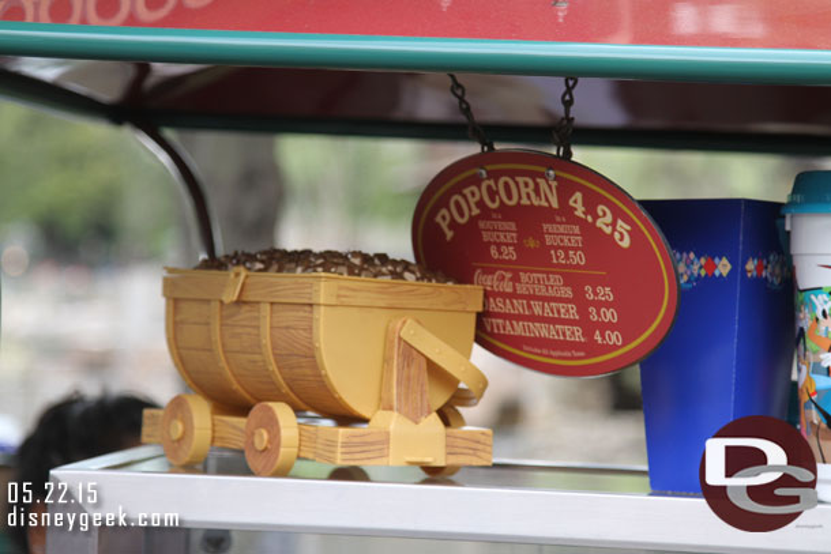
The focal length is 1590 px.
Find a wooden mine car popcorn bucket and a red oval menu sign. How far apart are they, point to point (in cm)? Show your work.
Wooden mine car popcorn bucket: at (322, 370), depth ≈ 119.6 cm
Red oval menu sign: at (549, 262), depth ≈ 125.2 cm
Gap across the image ≈ 19.4 cm
Depth gap = 125.2 - 119.6 = 5.6 cm
Distance = sqrt(gap across the image^2 + depth gap^2) = sqrt(19.4^2 + 5.6^2) = 20.2 cm
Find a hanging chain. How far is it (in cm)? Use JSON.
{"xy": [566, 121], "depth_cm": 125.0}
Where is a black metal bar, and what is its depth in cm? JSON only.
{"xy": [184, 178], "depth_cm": 162.5}
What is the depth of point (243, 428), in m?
1.27
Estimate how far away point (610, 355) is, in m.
1.22
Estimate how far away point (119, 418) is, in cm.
182.3
